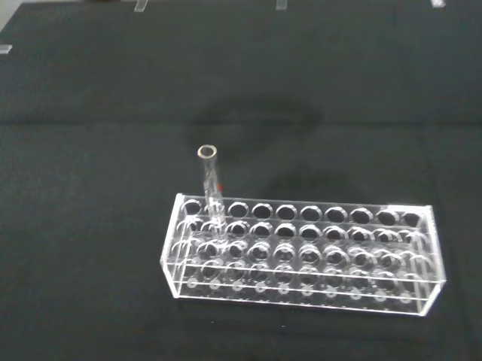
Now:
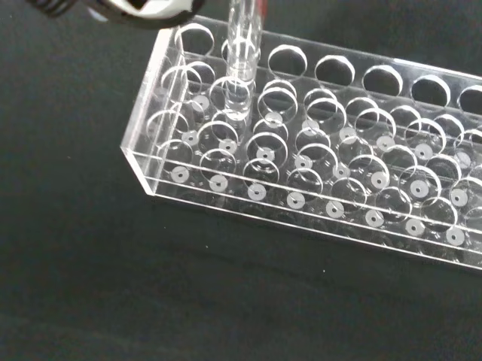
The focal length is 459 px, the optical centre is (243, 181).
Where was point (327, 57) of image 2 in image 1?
[258, 205]
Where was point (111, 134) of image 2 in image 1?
[151, 267]
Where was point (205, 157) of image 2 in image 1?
[205, 270]
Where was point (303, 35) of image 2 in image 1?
[254, 198]
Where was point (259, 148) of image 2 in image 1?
[235, 261]
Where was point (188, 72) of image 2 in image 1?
[191, 224]
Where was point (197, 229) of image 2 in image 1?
[205, 313]
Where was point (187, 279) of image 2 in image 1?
[202, 342]
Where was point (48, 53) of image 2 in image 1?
[113, 229]
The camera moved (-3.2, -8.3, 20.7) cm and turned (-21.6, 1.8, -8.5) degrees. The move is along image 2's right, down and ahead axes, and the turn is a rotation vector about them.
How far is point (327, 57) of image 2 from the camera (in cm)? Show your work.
Match in image 1: (258, 205)
Lens distortion: small
Without the rotation = (258, 205) rotated by (21.6, -1.8, 8.5) degrees = (253, 28)
Disparity in x = 253 − 327 = -74 px
Pixels from centre = 253 − 243 = 10 px
Depth = (focal length × move right − pixels from centre × move ahead) ÷ disparity = (459 × (-3.2) − 10 × 20.7) ÷ (-74) = (-1468.8 − 207) ÷ (-74) = -1675.8 ÷ (-74) = 22.6 cm
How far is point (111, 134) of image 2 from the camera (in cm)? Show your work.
Match in image 1: (151, 267)
Lens distortion: small
Without the rotation = (151, 267) rotated by (21.6, -1.8, 8.5) degrees = (136, 76)
Disparity in y = 76 − 134 = -58 px
Pixels from centre = 76 − 181 = -105 px
Depth = (focal length × move down − pixels from centre × move ahead) ÷ disparity = (459 × (-8.3) − (-105) × 20.7) ÷ (-58) = (-3809.7 − (-2173.5)) ÷ (-58) = -1636.2 ÷ (-58) = 28.2 cm
